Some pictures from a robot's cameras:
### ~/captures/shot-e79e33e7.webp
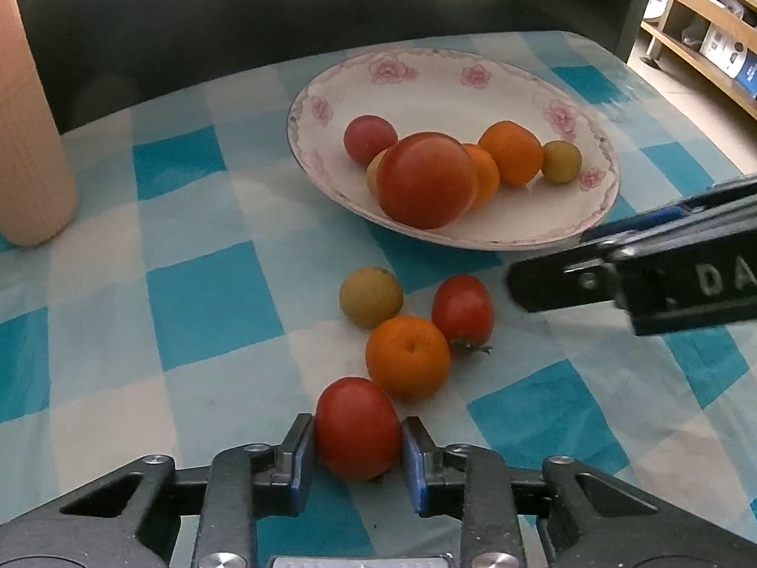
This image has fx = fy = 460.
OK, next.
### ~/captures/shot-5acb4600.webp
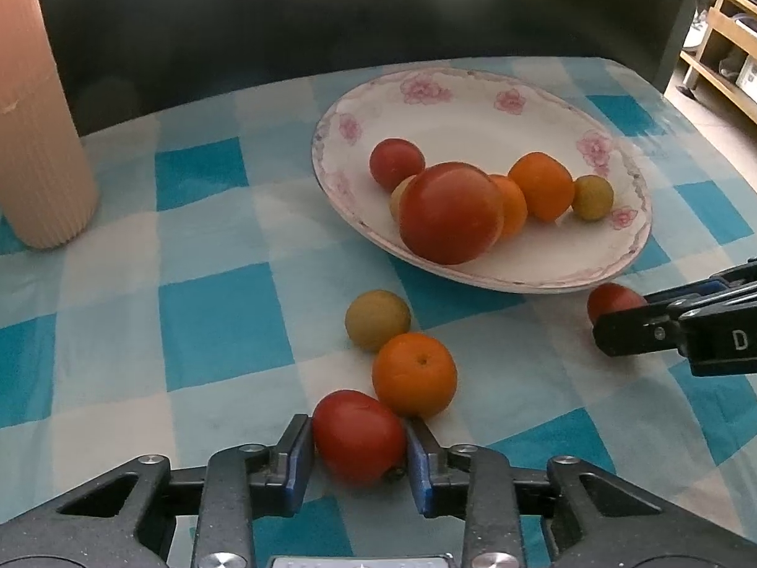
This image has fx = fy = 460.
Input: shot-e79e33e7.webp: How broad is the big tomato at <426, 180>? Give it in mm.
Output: 40
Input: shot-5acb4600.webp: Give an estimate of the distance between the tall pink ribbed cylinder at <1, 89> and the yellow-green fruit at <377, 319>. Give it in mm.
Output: 193
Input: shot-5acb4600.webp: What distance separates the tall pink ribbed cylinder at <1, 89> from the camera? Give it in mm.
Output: 133
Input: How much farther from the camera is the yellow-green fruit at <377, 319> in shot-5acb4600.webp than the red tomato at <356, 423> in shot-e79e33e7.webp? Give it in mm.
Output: 43
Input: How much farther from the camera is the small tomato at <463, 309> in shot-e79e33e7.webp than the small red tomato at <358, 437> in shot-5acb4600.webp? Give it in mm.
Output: 41
